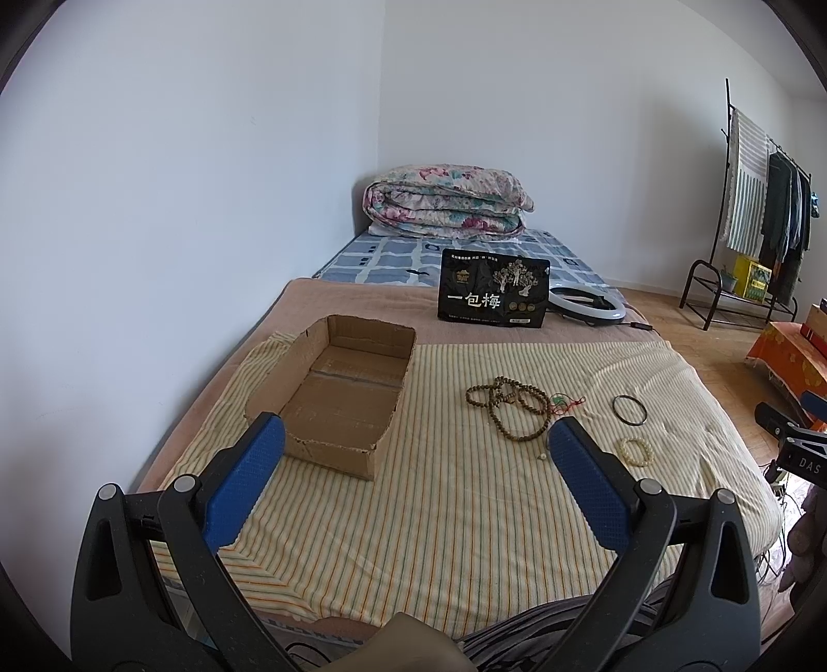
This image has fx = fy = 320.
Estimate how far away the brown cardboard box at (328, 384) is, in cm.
45.4
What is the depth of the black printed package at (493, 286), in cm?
68.1
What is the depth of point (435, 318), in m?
0.685
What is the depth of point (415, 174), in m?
1.247
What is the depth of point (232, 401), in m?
0.420
